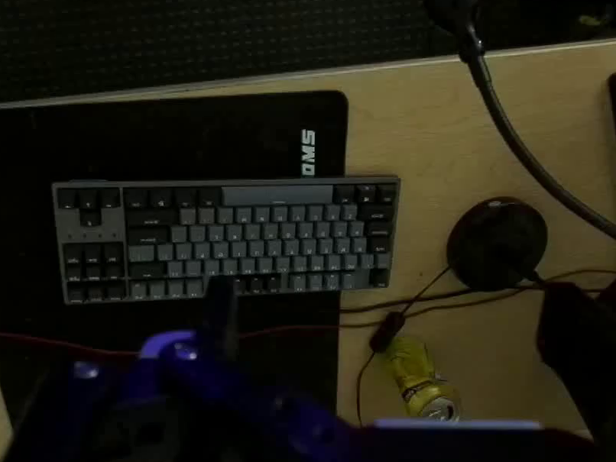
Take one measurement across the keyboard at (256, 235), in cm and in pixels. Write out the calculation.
Physical size ≈ 35.4 cm
Edge pixels: (57, 243), (395, 231)
Size in the image = sqrt((395 - 57)^2 + (243 - 231)^2) = 338 px
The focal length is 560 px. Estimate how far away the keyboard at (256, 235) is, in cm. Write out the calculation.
Depth = focal length * physical size / size in the image = 560 * 35.4 / 338 = 58.7 cm
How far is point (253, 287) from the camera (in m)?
0.61
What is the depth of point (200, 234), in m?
0.58
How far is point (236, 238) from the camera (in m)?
0.59
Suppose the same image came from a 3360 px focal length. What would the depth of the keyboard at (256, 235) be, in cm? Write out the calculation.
Depth = focal length * physical size / size in the image = 3360 * 35.4 / 338 = 351.9 cm
